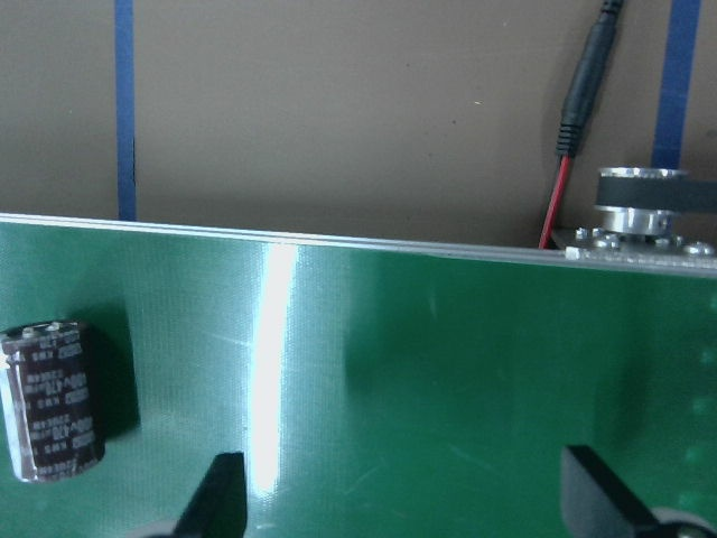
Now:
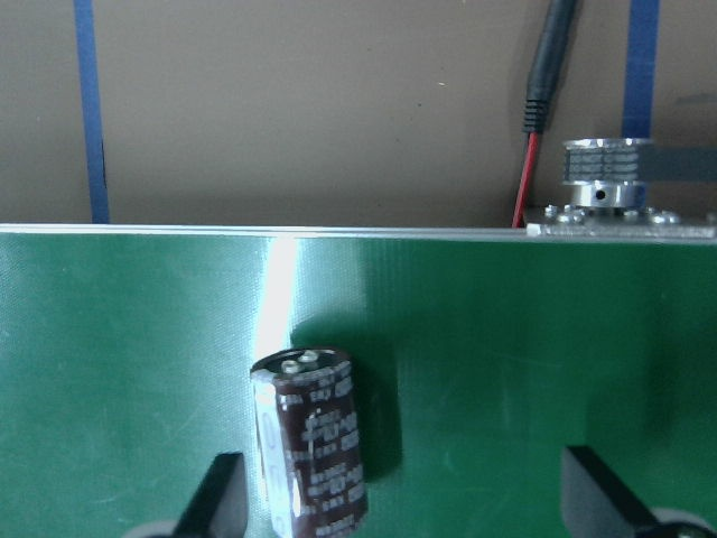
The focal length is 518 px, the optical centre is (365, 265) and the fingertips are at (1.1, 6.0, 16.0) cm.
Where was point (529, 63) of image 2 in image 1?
[565, 88]
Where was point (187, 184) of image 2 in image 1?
[217, 185]
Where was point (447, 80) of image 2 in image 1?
[483, 99]
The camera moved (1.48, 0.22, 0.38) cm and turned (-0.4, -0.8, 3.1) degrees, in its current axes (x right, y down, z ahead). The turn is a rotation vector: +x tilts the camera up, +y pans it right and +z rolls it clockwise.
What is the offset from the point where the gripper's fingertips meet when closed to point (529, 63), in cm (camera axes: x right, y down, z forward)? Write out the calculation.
Match in image 1: (565, 88)
Lens distortion: small
With the camera's turn undone = (565, 88) rotated by (0.4, 0.8, -3.1) degrees = (564, 72)
Shift in x = 564 − 529 = 35 px
Pixels from centre = 564 − 365 = 199 px
Depth = (focal length × move right − pixels from centre × move ahead) / shift = (518 × 1.48 − 199 × 0.38) / 35 = (766.64 − 75.62) / 35 = 691.02 / 35 = 19.7 cm
Right of the camera = (x − centre x) × depth / focal length = (529 − 365) × 19.7 / 518 = 6.2 cm
Down from the camera = (y − centre y) × depth / focal length = (63 − 265) × 19.7 / 518 = -7.7 cm
Offset = (right, down, depth) − fingertips = (6.2, -7.7, 19.7) − (1.1, 6.0, 16.0) = (5.1, -13.7, 3.7) cm
Between the fingers? no
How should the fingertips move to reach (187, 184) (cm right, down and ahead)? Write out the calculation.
Match in image 1: (217, 185)
Lens distortion: small
With the camera's turn undone = (217, 185) rotated by (0.4, 0.8, -3.1) degrees = (220, 190)
Shift in x = 220 − 187 = 33 px
Pixels from centre = 220 − 365 = -145 px
Depth = (focal length × move right − pixels from centre × move ahead) / shift = (518 × 1.48 − (-145) × 0.38) / 33 = (766.64 − (-55.1)) / 33 = 821.74 / 33 = 24.9 cm
Right of the camera = (x − centre x) × depth / focal length = (187 − 365) × 24.9 / 518 = -8.6 cm
Down from the camera = (y − centre y) × depth / focal length = (184 − 265) × 24.9 / 518 = -3.9 cm
Offset = (right, down, depth) − fingertips = (-8.6, -3.9, 24.9) − (1.1, 6.0, 16.0) = (-9.7, -9.9, 8.9) cm
Between the fingers? no
